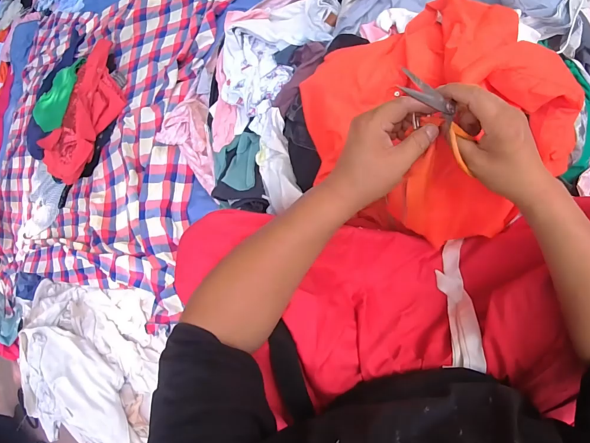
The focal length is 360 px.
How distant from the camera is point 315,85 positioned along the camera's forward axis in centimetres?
61.8

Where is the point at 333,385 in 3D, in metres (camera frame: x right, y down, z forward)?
(0.041, 0.208, 0.429)

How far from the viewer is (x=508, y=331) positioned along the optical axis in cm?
38.9

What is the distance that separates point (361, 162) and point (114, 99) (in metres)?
1.141

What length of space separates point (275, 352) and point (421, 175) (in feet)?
0.908

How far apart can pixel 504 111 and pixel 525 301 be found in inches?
9.99

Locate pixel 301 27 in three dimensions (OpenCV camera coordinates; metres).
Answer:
(-0.007, -0.475, 0.809)

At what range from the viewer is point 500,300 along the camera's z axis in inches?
16.09

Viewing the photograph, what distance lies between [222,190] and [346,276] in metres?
0.444

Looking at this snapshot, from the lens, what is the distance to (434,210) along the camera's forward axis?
0.459 meters

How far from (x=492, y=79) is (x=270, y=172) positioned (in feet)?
1.653

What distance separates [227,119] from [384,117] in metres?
0.644

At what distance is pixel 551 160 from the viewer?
1.689 feet

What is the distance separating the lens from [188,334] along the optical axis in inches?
14.49

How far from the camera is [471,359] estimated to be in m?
0.401

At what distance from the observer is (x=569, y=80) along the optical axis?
0.428 metres

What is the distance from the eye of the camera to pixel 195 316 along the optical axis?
38.0cm

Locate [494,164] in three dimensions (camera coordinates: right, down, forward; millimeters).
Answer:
(190, -58, 312)
